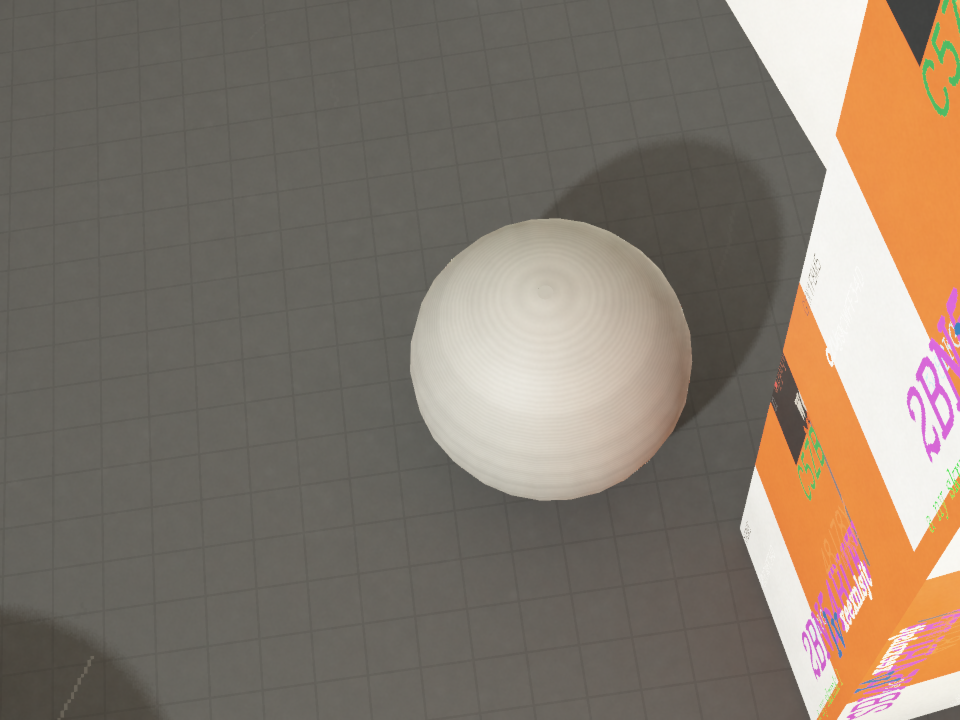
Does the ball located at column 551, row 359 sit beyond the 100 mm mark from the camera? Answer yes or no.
Yes
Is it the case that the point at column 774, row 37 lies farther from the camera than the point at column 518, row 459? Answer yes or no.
Yes
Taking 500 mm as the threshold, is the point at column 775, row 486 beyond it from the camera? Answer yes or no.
No
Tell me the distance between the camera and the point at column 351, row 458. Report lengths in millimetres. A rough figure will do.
325
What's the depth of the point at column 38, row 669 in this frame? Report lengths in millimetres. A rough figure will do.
310
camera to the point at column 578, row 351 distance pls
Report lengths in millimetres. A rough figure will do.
273
